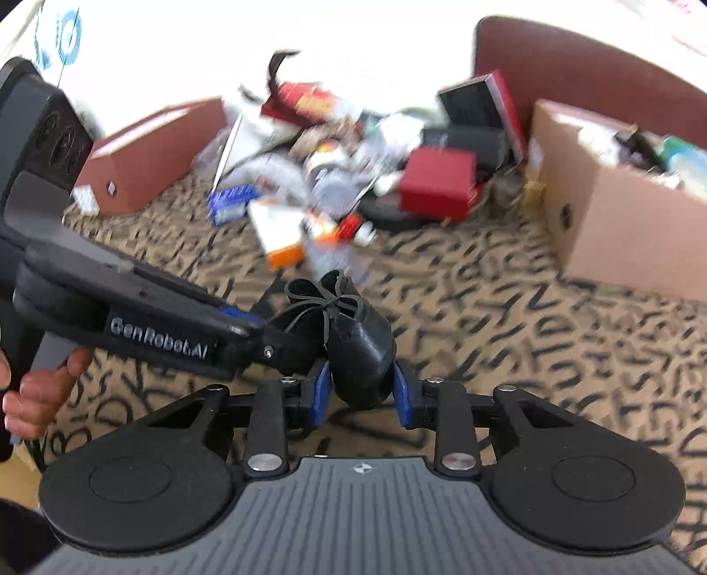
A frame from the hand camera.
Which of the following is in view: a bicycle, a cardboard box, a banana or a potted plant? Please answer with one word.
Box
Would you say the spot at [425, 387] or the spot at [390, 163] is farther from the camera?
The spot at [390, 163]
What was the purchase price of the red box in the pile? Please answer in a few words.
The photo cannot show that.
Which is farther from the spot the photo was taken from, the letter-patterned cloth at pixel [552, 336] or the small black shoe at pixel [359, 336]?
The letter-patterned cloth
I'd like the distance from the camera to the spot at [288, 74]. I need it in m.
Around 0.473 m
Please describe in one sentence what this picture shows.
A black gripper holds a small dark shoe above a patterned tabletop, with a pile of assorted items and open cardboard boxes behind it.
